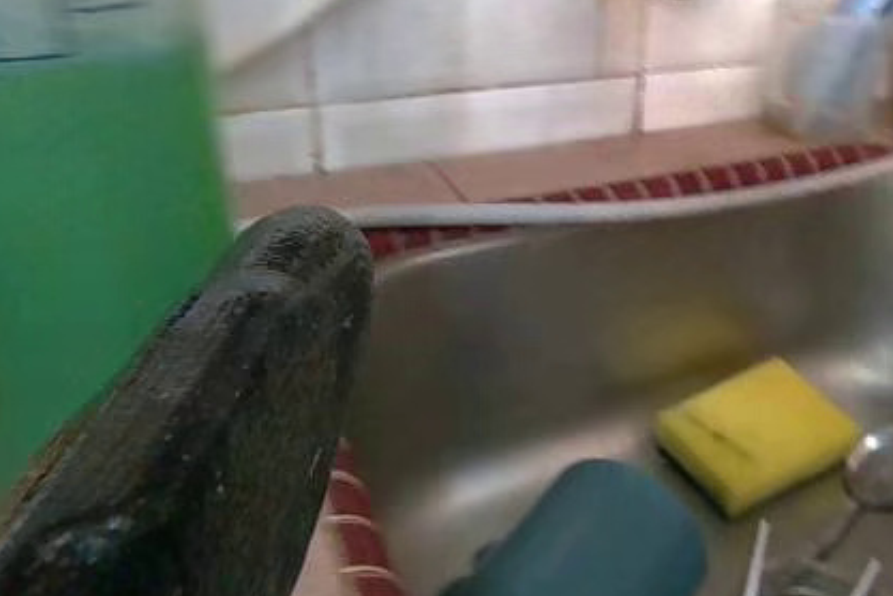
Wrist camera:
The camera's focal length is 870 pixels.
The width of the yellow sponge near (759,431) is 2.6 in.
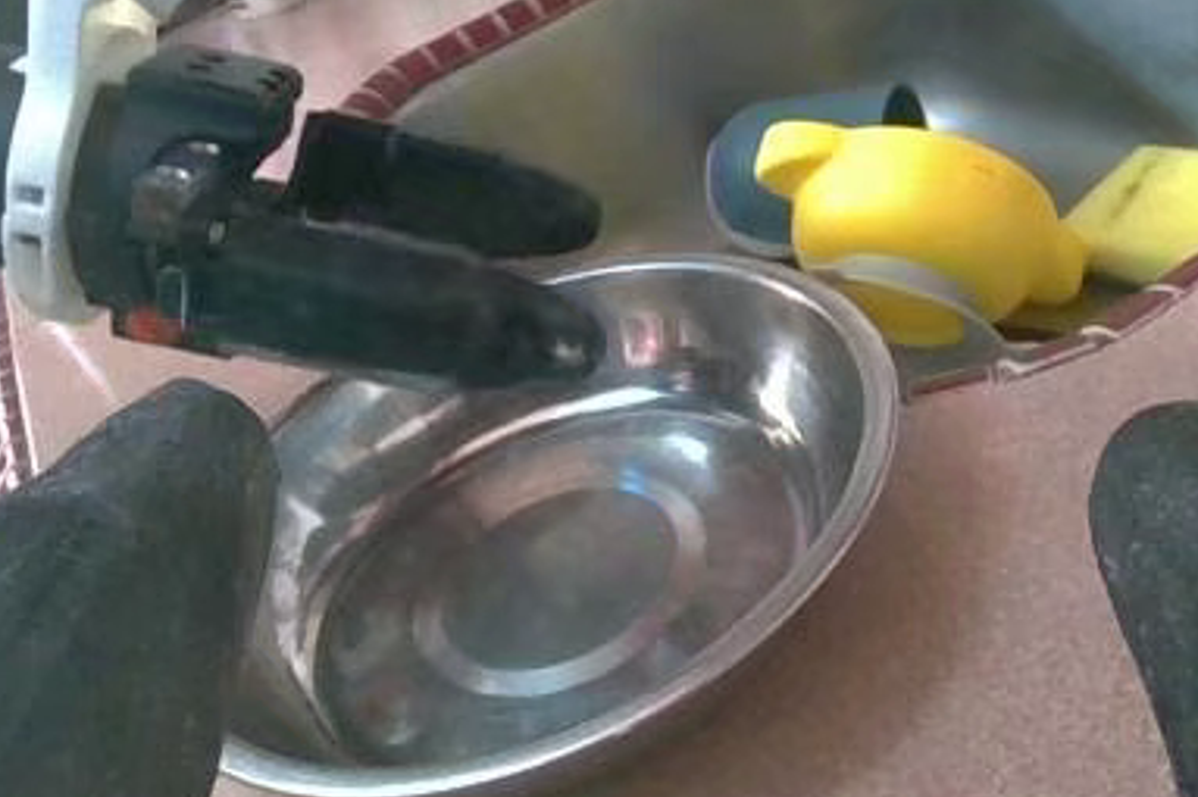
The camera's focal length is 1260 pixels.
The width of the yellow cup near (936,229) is 4.5 in.
